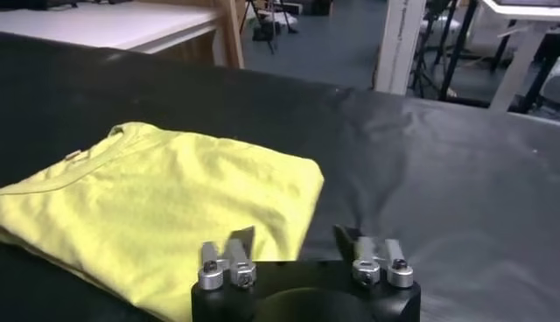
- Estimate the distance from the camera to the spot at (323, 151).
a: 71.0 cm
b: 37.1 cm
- b
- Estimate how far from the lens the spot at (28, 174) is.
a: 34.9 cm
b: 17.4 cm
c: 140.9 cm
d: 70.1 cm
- a
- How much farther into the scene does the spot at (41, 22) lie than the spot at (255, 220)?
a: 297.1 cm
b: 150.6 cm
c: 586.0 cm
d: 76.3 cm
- d
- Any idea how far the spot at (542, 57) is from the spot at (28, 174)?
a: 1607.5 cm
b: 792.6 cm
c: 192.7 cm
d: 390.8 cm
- d
